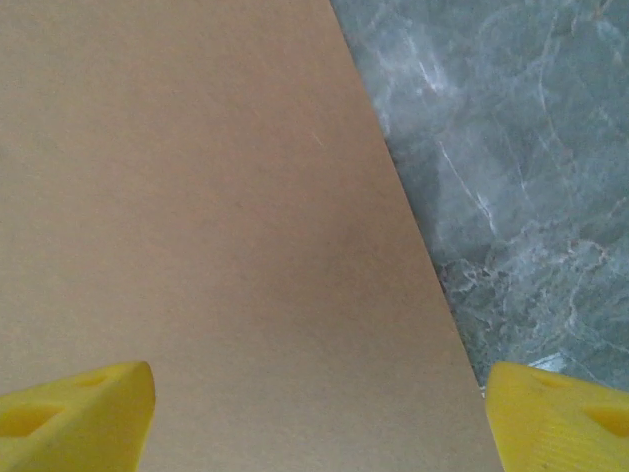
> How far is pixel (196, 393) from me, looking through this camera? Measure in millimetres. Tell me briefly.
It's roughly 141 millimetres from the lens.
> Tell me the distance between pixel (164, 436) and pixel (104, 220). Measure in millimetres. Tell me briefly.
Somewhere around 83 millimetres.
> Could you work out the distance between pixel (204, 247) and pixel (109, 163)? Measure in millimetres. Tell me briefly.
43 millimetres or so.
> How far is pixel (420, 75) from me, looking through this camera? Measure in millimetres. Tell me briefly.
I'd say 111 millimetres.
